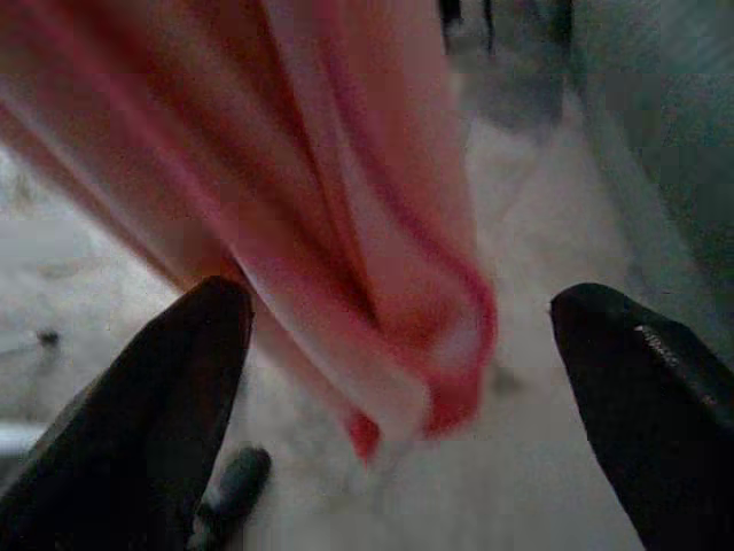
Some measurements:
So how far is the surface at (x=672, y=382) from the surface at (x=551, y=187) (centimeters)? 85.8 centimeters
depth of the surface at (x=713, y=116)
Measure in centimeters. Approximately 38.1 centimeters.
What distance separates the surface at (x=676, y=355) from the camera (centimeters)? I'd say 6.8 centimeters.
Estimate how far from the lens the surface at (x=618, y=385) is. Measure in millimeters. 77 millimeters, roughly.
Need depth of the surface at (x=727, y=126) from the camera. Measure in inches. I'd say 14.6 inches.
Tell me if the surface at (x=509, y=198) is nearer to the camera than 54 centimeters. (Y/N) N.
